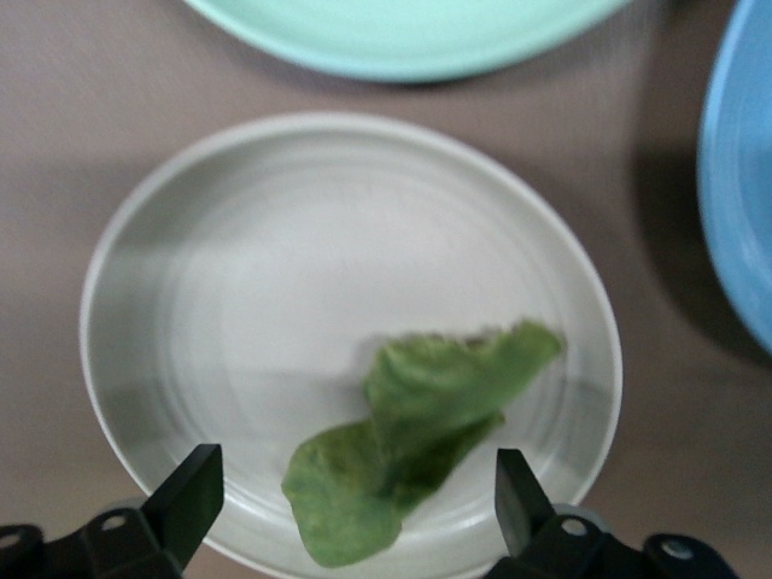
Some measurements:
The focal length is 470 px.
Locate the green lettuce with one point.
<416, 436>

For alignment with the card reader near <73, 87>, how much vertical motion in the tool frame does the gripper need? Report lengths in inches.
no card reader in this image

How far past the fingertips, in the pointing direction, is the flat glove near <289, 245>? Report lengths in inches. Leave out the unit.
no flat glove visible

